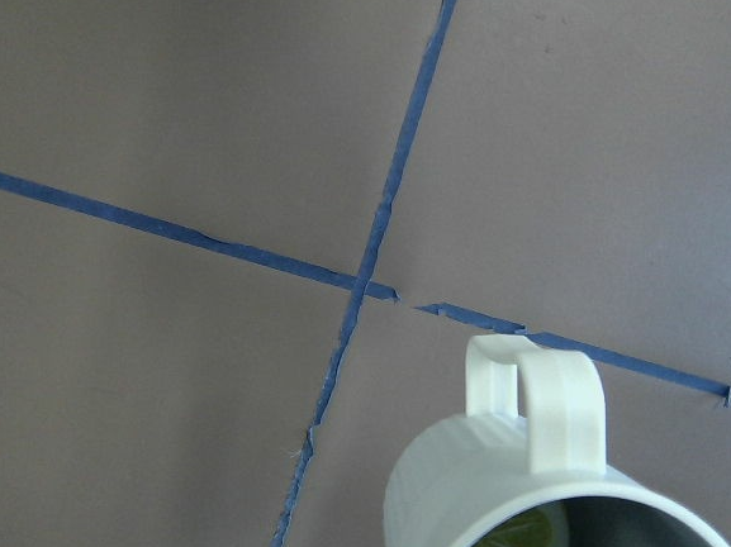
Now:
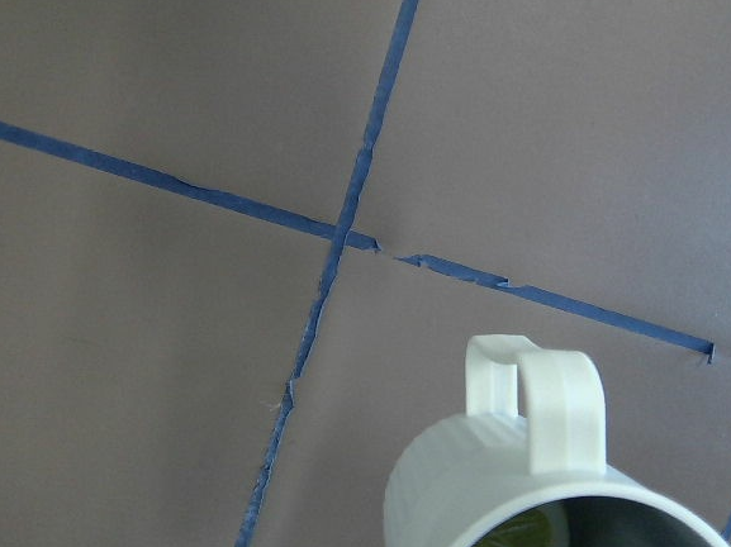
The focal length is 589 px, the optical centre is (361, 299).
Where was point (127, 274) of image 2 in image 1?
[152, 326]
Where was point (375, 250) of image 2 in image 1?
[394, 299]
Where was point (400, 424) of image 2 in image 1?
hidden
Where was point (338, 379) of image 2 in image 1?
[358, 426]
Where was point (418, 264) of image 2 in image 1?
[437, 312]
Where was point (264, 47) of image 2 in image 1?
[286, 107]
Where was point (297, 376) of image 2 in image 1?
[316, 423]
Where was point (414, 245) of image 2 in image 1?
[433, 294]
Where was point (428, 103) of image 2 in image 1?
[446, 157]
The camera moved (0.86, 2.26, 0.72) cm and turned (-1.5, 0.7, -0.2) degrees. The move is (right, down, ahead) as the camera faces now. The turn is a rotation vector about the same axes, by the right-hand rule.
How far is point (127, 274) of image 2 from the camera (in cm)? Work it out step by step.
Match in image 1: (152, 326)
Lens distortion: small
With the camera's turn undone = (152, 326) rotated by (1.5, -0.7, 0.2) degrees = (144, 310)
Disparity in y = 310 - 274 = 36 px
Pixels from centre = 310 - 299 = 11 px
Depth = (focal length · move down - pixels from centre · move ahead) / disparity = (589 · 2.26 - 11 · 0.72) / 36 = (1331.14 - 7.92) / 36 = 1323.22 / 36 = 36.8 cm
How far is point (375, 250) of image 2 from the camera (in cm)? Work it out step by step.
Match in image 1: (394, 299)
Lens distortion: small
With the camera's turn undone = (394, 299) rotated by (1.5, -0.7, 0.2) degrees = (387, 284)
Disparity in y = 284 - 250 = 34 px
Pixels from centre = 284 - 299 = -15 px
Depth = (focal length · move down - pixels from centre · move ahead) / disparity = (589 · 2.26 - (-15) · 0.72) / 34 = (1331.14 - (-10.8)) / 34 = 1341.94 / 34 = 39.5 cm
